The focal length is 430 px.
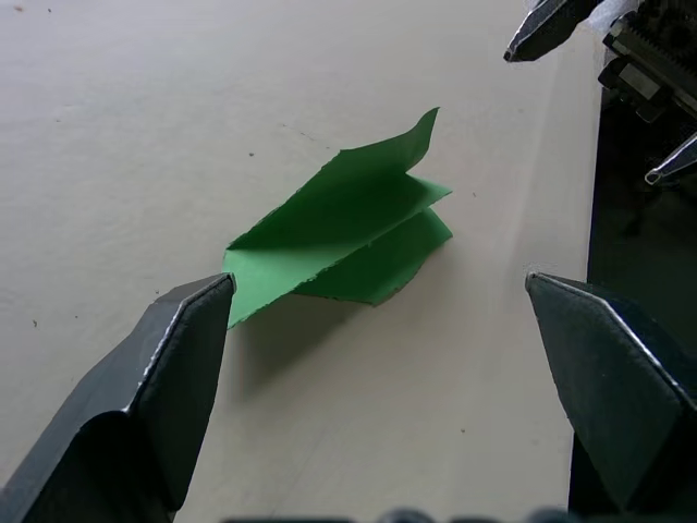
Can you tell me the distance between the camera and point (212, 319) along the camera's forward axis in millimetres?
83

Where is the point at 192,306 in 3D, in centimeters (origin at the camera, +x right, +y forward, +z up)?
(-2.8, 7.5, -0.8)

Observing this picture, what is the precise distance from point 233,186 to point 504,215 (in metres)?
0.162

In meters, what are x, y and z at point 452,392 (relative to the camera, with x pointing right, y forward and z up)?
(0.043, 0.179, -0.056)

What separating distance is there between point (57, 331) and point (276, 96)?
171 millimetres

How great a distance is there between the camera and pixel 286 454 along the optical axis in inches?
5.54

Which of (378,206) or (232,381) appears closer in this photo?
(232,381)

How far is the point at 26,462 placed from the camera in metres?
0.054

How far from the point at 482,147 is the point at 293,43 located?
0.479ft

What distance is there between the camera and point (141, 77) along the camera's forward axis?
0.217 metres

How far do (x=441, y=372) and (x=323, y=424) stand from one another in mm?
58

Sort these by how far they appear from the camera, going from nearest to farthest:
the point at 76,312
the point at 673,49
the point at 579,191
1. the point at 76,312
2. the point at 673,49
3. the point at 579,191

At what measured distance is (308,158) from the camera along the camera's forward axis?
0.754 ft

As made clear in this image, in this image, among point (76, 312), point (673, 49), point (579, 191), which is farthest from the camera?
point (579, 191)

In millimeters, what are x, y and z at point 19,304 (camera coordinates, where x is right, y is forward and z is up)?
(-108, 138, -15)

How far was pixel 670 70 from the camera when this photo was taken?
0.182m

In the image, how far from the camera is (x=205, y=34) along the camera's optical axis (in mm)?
256

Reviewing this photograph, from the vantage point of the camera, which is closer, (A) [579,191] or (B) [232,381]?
(B) [232,381]

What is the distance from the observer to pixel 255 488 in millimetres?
132

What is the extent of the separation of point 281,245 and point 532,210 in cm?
17.6

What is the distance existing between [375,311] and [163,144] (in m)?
0.125

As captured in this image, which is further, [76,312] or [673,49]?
[673,49]

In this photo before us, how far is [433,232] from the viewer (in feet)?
0.754
